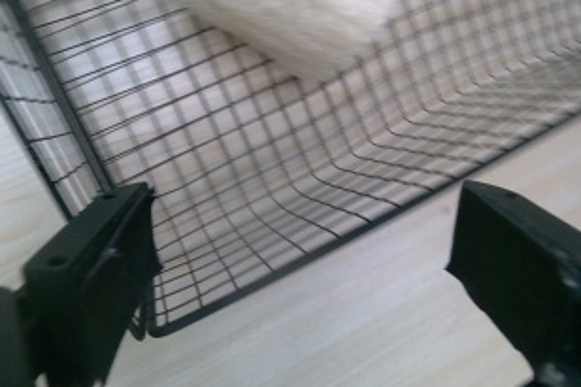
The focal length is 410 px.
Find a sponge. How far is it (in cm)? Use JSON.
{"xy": [306, 4], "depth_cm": 15.8}
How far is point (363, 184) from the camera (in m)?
0.24
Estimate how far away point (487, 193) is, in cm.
8.8
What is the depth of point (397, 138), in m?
0.24
